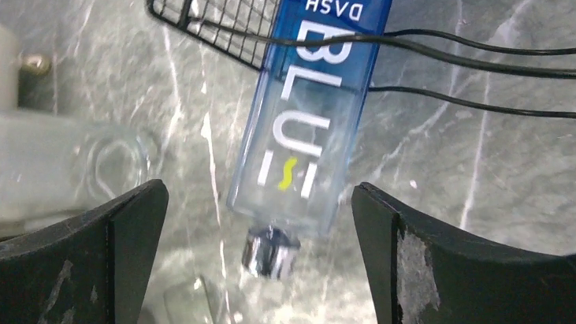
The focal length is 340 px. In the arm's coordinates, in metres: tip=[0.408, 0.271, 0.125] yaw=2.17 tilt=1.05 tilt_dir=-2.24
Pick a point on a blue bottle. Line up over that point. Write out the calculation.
Blue bottle: pixel (288, 184)
Going straight down, the gripper lands at: (295, 189)
Error right in the image ≈ -0.005 m
Error up in the image ≈ 0.003 m
Image right, in the arm's axes = (cos(yaw), sin(yaw)) = (cos(2.17), sin(2.17)) = (-0.564, 0.826)
Image up, in the arm's axes = (-sin(yaw), cos(yaw)) = (-0.826, -0.564)
Move = error right × image right + error up × image up = -0.005 × (-0.564, 0.826) + 0.003 × (-0.826, -0.564) = (0.000, -0.006) m
New position = tip + move = (0.408, 0.271) + (0.000, -0.006) = (0.408, 0.265) m
Length of the move = √(0.000² + (-0.006)²) = 0.006 m
Lined up before moving (within 0.02 m)? 0.006 < 0.02, so yes
